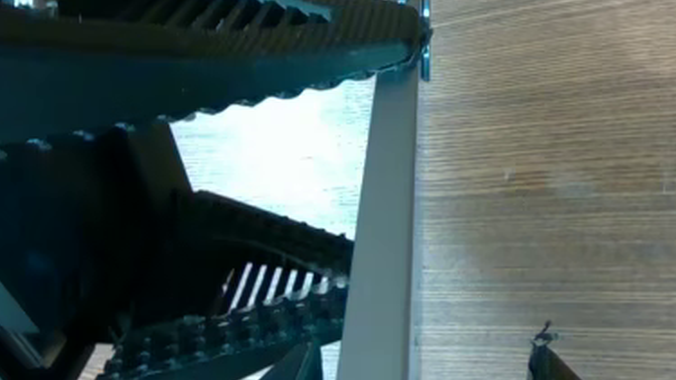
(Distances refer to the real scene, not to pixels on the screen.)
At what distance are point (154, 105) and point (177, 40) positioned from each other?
0.011 meters

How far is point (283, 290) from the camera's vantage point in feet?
0.556

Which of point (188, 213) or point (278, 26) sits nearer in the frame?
point (278, 26)

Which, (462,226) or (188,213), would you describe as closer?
(188,213)

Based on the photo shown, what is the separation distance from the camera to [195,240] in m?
0.183

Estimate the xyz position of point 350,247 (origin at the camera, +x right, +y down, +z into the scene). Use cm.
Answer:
(0.4, 1.6, 16.8)

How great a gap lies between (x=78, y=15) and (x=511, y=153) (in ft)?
0.901

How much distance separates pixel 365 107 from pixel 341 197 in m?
0.061

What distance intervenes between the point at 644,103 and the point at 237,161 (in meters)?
0.274

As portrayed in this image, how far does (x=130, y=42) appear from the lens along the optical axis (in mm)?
94

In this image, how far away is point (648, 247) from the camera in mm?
303

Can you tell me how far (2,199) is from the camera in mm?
123

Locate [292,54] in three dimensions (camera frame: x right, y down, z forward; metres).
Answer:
(-0.007, -0.023, 0.098)

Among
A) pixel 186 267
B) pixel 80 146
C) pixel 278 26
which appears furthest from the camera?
pixel 186 267

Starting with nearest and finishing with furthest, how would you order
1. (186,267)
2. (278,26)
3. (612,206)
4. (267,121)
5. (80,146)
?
1. (278,26)
2. (80,146)
3. (186,267)
4. (612,206)
5. (267,121)

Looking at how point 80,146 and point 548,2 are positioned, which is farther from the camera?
point 548,2

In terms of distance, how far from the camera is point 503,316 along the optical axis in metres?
0.339

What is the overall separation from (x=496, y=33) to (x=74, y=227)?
27.4 cm

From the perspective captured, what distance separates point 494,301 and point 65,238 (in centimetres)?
25.9

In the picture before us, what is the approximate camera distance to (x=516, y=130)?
338 millimetres

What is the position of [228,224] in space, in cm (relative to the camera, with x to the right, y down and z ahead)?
(-3.3, 1.0, 18.6)

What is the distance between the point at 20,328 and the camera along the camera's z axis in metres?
0.136

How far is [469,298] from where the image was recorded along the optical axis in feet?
1.145
